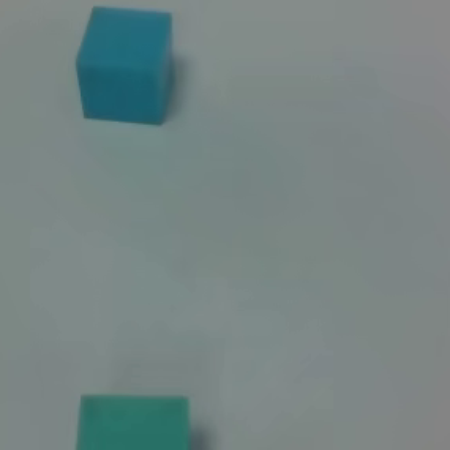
Teleop here, how wide is the sky-blue cube at (x=125, y=56) so I can set the jaws in centimetres? Number only. Answer: 4.3
From where this photo was taken, how far away is the sky-blue cube at (x=125, y=56) in centimetres? Number only. Answer: 42.9
